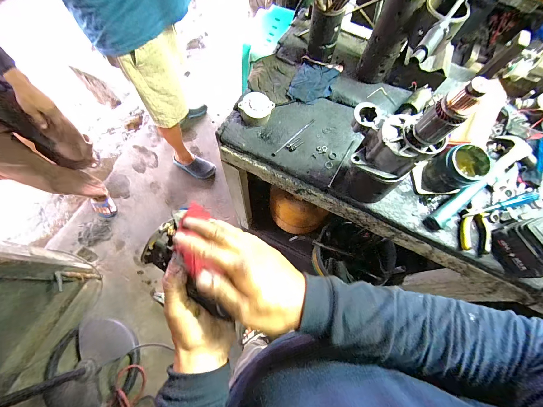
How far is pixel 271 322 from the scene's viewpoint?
0.25 meters

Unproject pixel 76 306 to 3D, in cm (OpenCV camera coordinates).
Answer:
(-100.4, 53.2, 125.4)

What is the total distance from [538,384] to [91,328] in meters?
1.57

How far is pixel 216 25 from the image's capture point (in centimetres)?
230.5

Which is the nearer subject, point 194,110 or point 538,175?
point 538,175

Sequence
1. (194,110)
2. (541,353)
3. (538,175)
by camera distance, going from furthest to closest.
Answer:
(194,110)
(538,175)
(541,353)

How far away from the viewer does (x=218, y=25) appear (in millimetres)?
2304

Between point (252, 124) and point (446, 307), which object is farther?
point (252, 124)

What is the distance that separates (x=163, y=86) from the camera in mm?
971

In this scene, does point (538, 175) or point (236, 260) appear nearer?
point (236, 260)

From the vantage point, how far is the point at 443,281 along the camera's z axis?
72.8 cm

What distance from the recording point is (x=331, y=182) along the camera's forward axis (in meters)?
0.62

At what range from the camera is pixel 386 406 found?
0.661ft

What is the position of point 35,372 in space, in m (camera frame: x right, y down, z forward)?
(-1.143, 0.817, 1.176)

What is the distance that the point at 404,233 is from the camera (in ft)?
2.00

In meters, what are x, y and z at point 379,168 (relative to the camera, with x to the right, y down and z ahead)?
(0.219, -0.070, 0.493)

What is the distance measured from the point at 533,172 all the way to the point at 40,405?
2023 millimetres

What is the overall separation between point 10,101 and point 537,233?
4.883 feet

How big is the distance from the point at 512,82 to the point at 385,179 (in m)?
0.53

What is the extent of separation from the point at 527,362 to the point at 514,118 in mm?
696

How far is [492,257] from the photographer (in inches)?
22.00

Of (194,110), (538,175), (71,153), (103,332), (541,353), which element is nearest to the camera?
(541,353)

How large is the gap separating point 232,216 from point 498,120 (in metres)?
1.19
